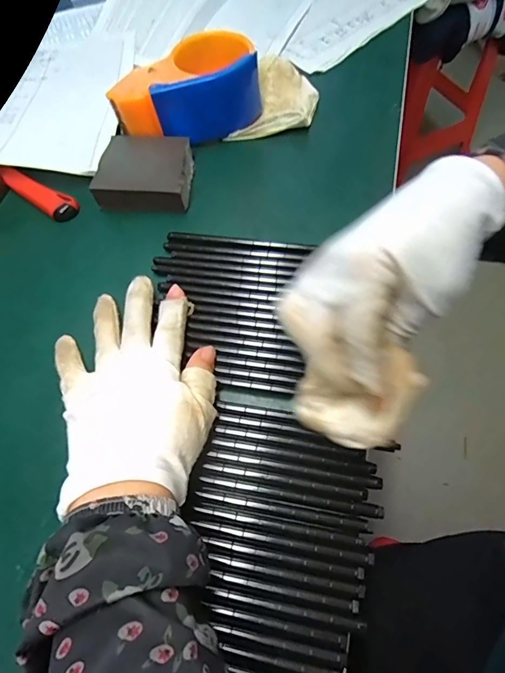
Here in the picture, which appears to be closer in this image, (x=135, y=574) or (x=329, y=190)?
(x=135, y=574)

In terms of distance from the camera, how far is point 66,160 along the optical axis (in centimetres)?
38.3

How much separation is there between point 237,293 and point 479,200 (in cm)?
17.1

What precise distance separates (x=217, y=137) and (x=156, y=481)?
0.33 m

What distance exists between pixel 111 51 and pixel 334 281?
436 mm

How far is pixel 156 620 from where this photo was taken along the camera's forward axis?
162 millimetres

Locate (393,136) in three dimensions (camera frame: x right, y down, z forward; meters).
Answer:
(0.134, -0.190, 0.387)

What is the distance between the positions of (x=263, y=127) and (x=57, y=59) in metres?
0.27

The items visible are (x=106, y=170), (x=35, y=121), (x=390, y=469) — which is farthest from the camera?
(x=390, y=469)

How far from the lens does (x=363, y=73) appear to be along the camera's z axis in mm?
442

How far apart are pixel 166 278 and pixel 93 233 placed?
0.10 m

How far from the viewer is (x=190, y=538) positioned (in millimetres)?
191

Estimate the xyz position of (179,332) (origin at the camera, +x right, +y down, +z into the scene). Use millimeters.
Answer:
(-51, -3, 285)

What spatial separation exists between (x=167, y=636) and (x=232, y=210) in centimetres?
29.6

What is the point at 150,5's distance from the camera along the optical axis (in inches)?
18.44

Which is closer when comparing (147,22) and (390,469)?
(147,22)

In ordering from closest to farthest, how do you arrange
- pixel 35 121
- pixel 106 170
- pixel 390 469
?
pixel 106 170
pixel 35 121
pixel 390 469

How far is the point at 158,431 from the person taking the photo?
0.23 meters

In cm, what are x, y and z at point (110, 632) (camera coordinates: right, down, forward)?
(-5.5, 11.4, 15.7)

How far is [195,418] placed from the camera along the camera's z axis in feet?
0.80

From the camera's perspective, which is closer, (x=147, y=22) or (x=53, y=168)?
(x=53, y=168)

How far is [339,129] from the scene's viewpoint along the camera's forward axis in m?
0.40

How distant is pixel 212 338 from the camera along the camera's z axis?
29.9cm
